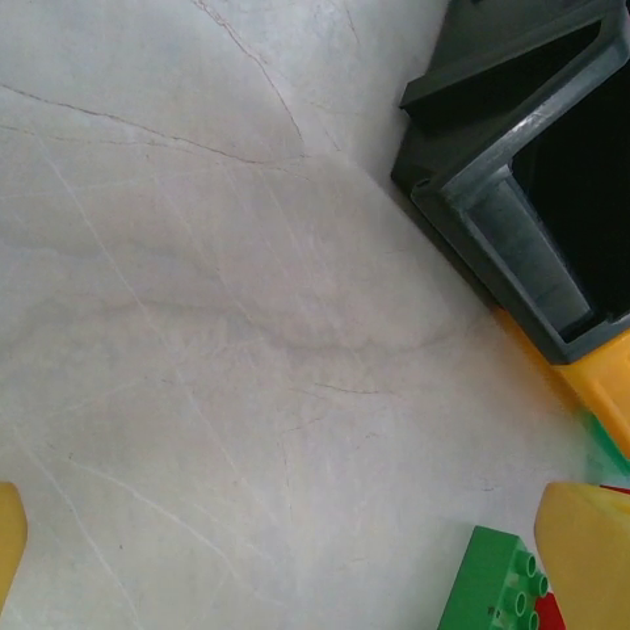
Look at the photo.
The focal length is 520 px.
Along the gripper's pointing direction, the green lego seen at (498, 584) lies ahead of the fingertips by 67 millimeters.
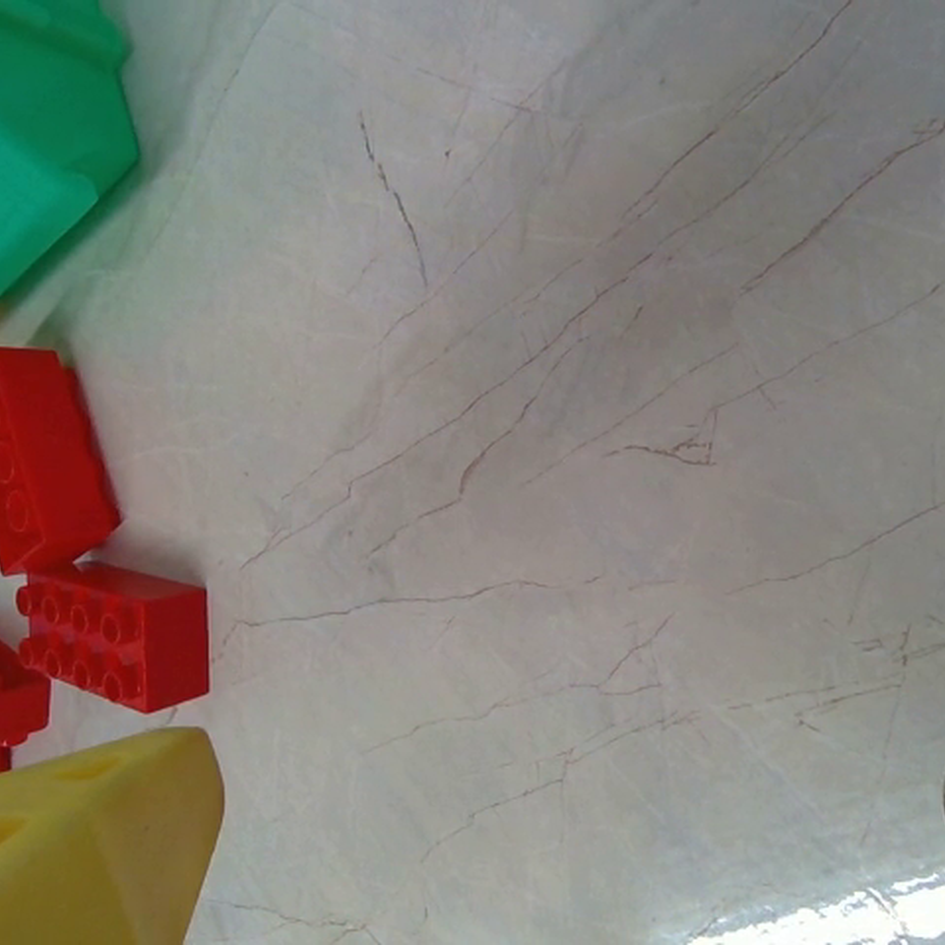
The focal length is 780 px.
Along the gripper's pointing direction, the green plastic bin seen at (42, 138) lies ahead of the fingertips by 140 millimeters.
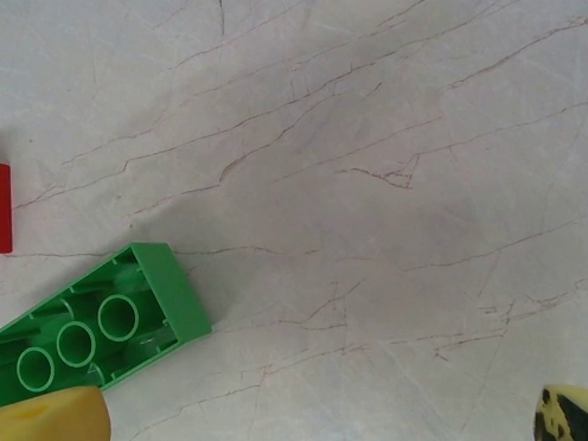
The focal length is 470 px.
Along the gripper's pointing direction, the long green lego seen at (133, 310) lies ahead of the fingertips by 48 millimeters.
